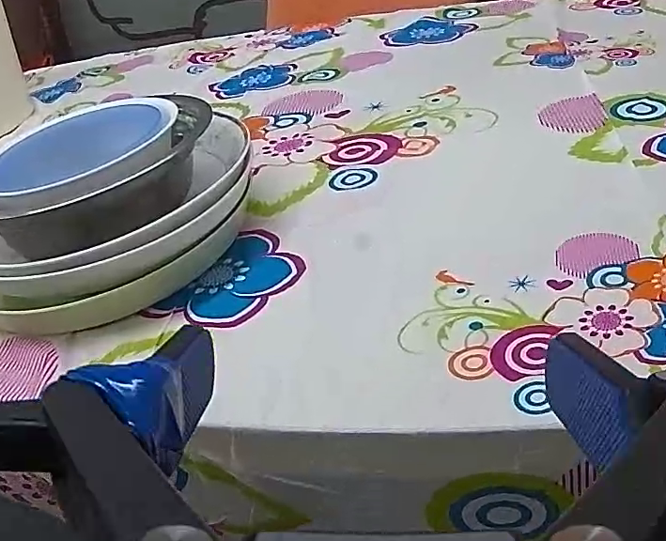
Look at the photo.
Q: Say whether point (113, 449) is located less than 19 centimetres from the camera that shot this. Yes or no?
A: Yes
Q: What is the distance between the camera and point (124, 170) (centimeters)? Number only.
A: 29.9
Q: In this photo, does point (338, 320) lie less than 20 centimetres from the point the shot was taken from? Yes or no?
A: No
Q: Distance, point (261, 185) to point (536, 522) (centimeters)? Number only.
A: 24.8
